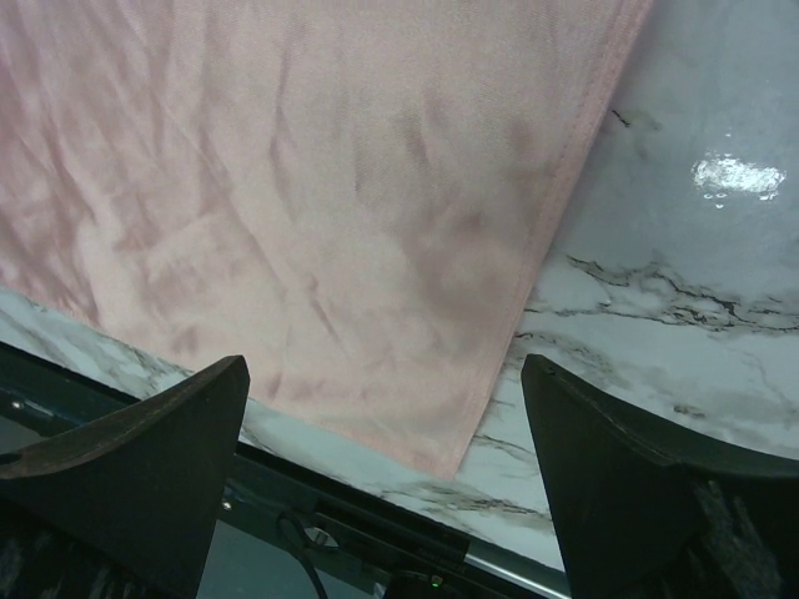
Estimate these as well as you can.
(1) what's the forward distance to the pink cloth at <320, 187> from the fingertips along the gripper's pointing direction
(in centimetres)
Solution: About 7.7 cm
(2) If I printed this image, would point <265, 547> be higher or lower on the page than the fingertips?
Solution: Lower
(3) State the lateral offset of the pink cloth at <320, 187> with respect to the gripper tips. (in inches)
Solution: 1.0 in to the left
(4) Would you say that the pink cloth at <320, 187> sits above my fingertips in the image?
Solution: Yes
